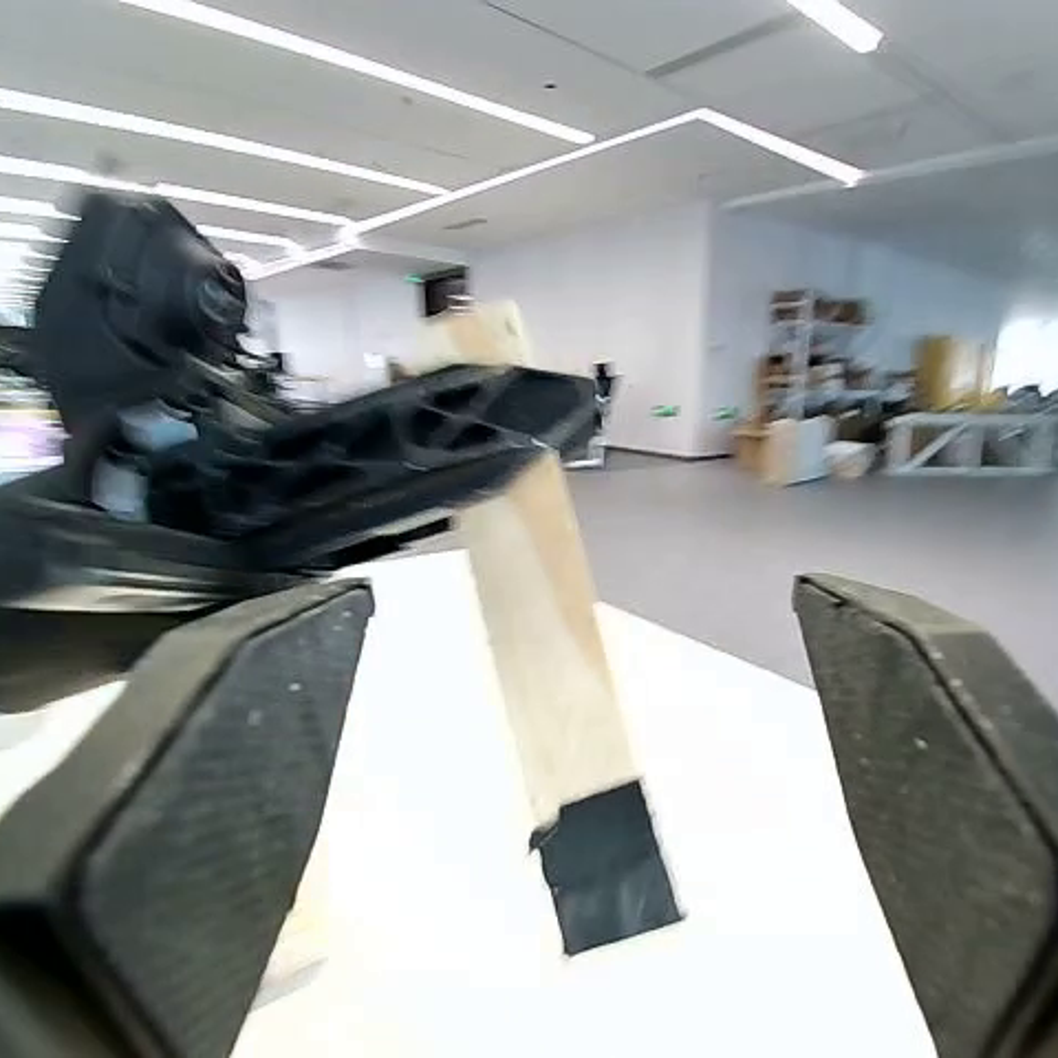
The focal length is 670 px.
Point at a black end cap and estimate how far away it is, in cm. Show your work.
Pixel: (602, 867)
Endpoints: (548, 885), (660, 850)
Size in pixels = sqrt((660 - 548)^2 + (885 - 850)^2) = 117 px
Actual size ≈ 2.6 cm
Distance = focal length * actual size / size in pixels = 670 * 2.6 / 117 = 14.9 cm
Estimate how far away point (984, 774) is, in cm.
6.0
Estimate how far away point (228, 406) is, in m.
0.150
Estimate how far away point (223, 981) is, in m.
0.063
